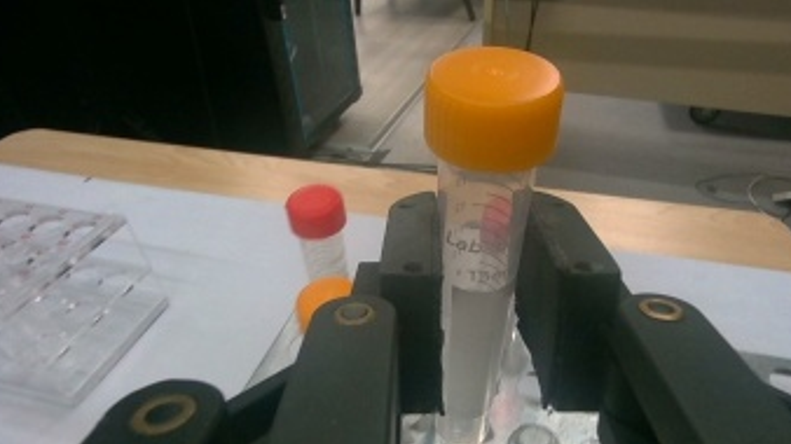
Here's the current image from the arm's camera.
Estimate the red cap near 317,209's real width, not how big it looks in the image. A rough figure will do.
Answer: It's about 2 cm across.
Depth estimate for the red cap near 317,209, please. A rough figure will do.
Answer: The camera is 18 cm from the red cap near 317,209.
